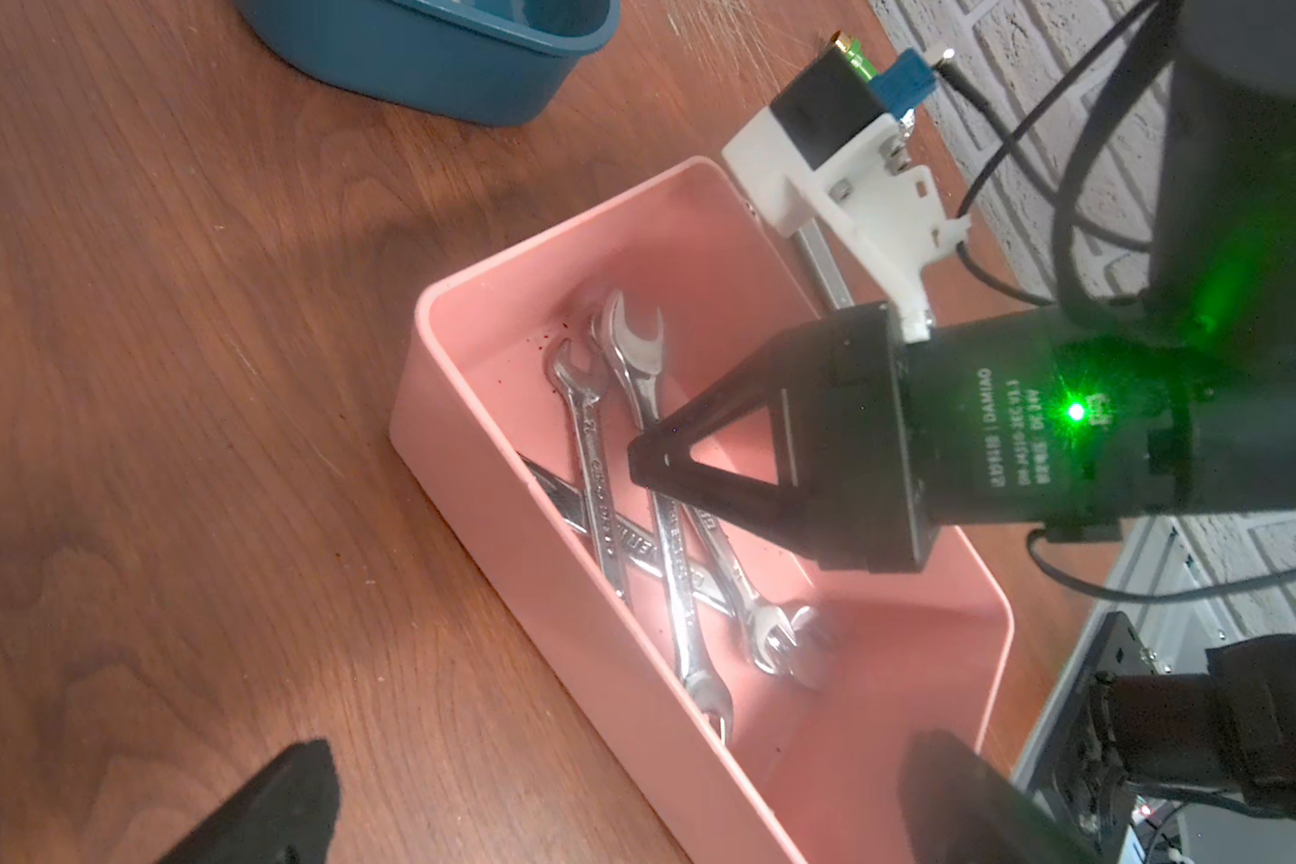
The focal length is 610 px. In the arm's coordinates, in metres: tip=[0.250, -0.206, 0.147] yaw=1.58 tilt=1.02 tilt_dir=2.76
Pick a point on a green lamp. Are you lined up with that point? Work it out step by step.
Green lamp: pixel (1075, 413)
Where the gripper would land, going straight down: (414, 724)
Gap right in the picture ~ 0.119 m
Gap up in the picture ~ 0.069 m
Picture right, in the arm's axes = (cos(yaw), sin(yaw)) = (cos(1.58), sin(1.58)) = (-0.009, 1.000)
Picture up, in the arm's axes = (-sin(yaw), cos(yaw)) = (-1.000, -0.009)
Move = gap right * picture right + gap up * picture up = 0.119 * (-0.009, 1.000) + 0.069 * (-1.000, -0.009) = (-0.070, 0.118) m
New position = tip + move = (0.250, -0.206) + (-0.070, 0.118) = (0.180, -0.088) m
Distance to move = sqrt((-0.070)**2 + 0.118**2) = 0.137 m
Lined up (within 0.02 m)? 0.137 >= 0.02, so no
